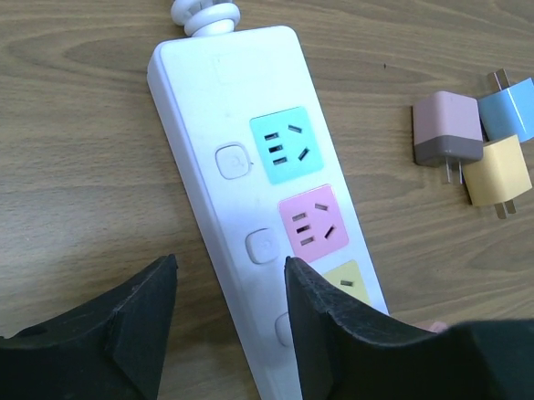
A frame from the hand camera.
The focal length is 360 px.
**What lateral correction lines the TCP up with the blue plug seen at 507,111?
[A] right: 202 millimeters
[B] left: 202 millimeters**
[A]

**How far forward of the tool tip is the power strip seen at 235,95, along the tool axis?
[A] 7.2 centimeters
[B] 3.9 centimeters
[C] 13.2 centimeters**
[A]

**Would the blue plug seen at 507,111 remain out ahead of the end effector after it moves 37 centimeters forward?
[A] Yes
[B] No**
[B]

